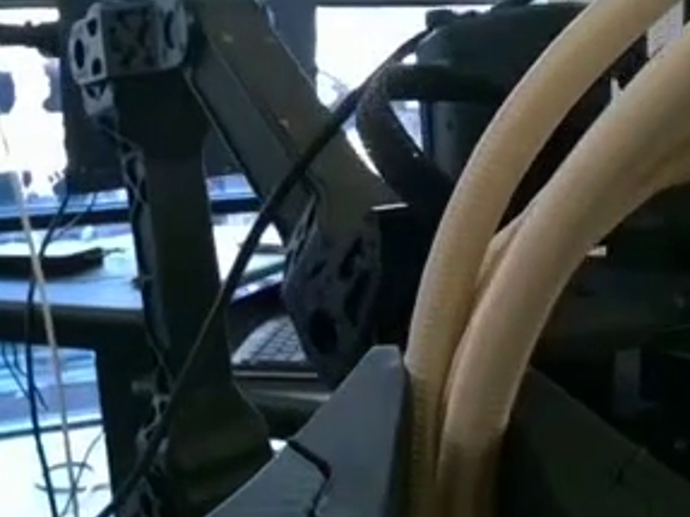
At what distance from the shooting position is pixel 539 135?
0.297 feet

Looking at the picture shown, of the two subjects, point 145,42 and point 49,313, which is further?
point 49,313

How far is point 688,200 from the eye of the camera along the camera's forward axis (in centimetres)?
18.7

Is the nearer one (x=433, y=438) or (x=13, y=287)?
(x=433, y=438)

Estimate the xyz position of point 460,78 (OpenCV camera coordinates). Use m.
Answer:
(0.037, -0.058, 0.248)

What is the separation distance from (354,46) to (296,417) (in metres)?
2.772

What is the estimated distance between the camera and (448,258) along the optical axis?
0.096m

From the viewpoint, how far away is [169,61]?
16.33 inches

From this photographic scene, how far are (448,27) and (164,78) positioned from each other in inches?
8.97

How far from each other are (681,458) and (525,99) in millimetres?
99

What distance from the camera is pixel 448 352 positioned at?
98 millimetres

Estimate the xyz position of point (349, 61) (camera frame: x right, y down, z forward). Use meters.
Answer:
(0.021, -0.849, 3.341)

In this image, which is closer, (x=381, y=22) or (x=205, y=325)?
(x=205, y=325)

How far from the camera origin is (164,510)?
45.4cm

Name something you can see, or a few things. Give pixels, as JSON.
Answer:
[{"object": "cream strands", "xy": [549, 241]}]

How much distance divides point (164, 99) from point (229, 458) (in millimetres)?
213

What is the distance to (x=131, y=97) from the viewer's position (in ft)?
1.421

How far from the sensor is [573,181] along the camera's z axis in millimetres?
86
